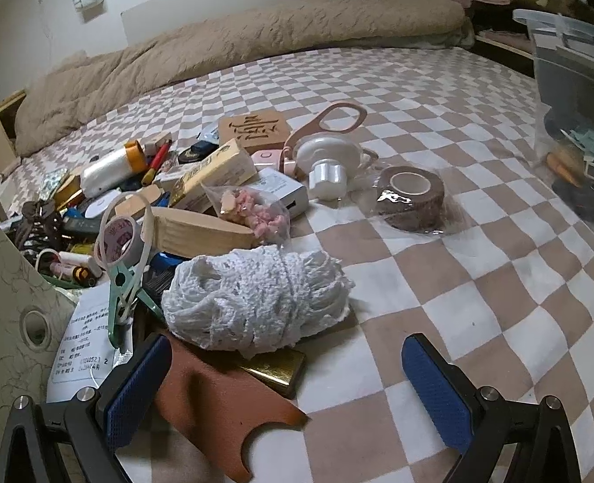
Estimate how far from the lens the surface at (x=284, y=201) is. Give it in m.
Its depth is about 0.181 meters.
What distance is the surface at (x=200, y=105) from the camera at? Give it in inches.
Roughly 17.9 inches from the viewpoint.
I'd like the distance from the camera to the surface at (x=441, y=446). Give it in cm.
7.6 centimeters.
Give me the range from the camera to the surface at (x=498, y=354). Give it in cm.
That's 9.9 centimeters.
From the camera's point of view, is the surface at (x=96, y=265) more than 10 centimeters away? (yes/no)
Yes
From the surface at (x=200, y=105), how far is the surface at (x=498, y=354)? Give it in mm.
Somewhere around 557 millimeters.
